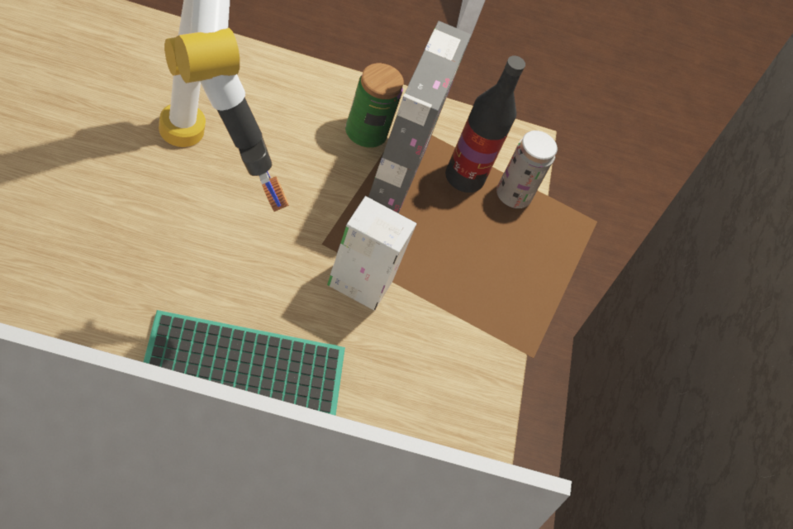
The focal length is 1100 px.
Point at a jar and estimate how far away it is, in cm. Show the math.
Location: (374, 105)
Edge pixels: (361, 144), (387, 64)
Size in pixels = sqrt((387 - 361)^2 + (144 - 64)^2) = 84 px
Real size ≈ 15.5 cm
Depth = focal length * real size / size in pixels = 1100 * 15.5 / 84 = 203.0 cm
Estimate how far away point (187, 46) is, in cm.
135.1
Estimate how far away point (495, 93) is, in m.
1.83
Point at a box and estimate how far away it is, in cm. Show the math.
Location: (370, 253)
Edge pixels: (342, 239), (397, 267)
Size in pixels = sqrt((397 - 342)^2 + (267 - 239)^2) = 62 px
Real size ≈ 9.7 cm
Depth = focal length * real size / size in pixels = 1100 * 9.7 / 62 = 172.1 cm
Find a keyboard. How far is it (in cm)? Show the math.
Location: (249, 359)
Edge pixels: (151, 332), (339, 381)
Size in pixels = sqrt((339 - 151)^2 + (381 - 332)^2) = 194 px
Real size ≈ 29.8 cm
Depth = focal length * real size / size in pixels = 1100 * 29.8 / 194 = 169.0 cm
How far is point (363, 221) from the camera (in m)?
1.70
